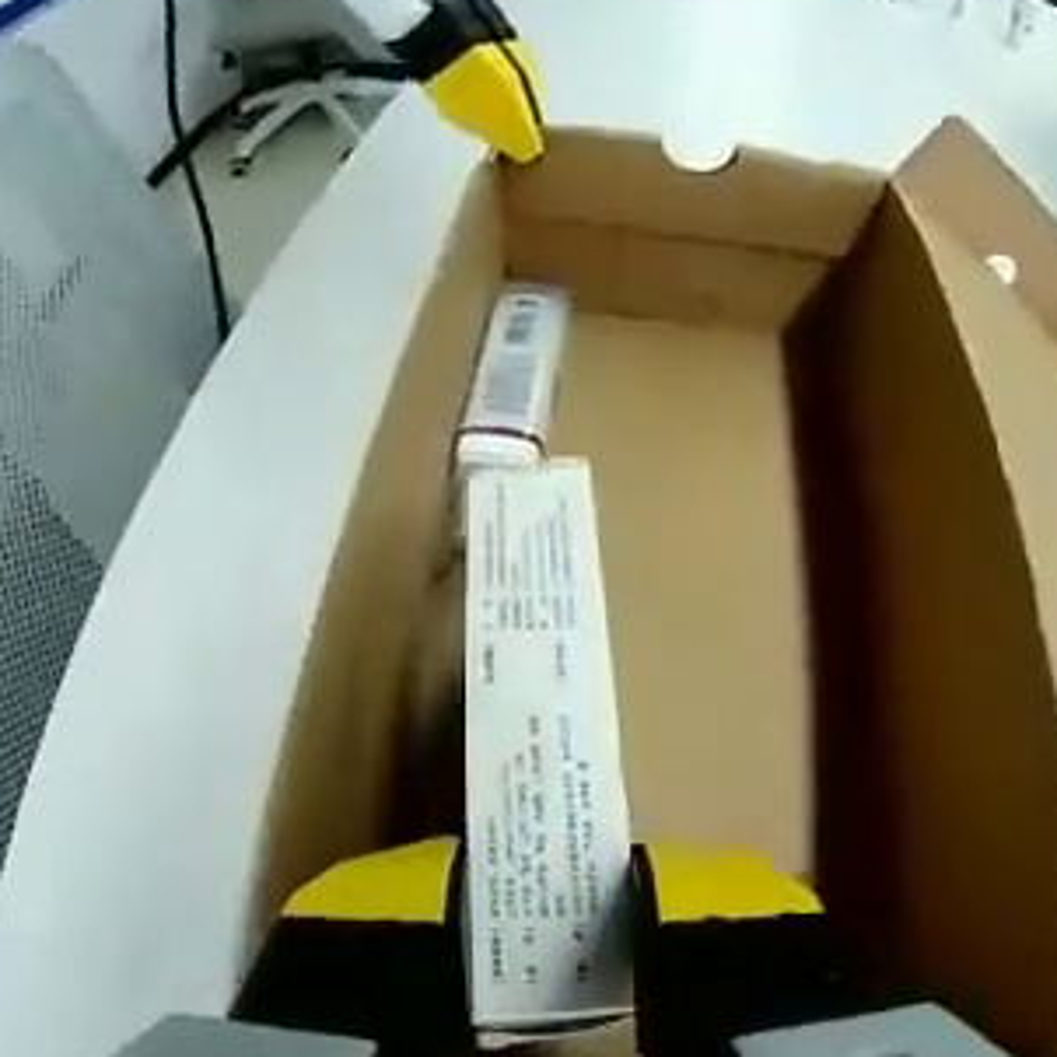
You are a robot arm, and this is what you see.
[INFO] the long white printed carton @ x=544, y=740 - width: 2.6 cm
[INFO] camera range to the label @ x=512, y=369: 25.4 cm
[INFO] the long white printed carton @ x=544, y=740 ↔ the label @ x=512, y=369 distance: 16.1 cm
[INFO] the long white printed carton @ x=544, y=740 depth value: 12.2 cm
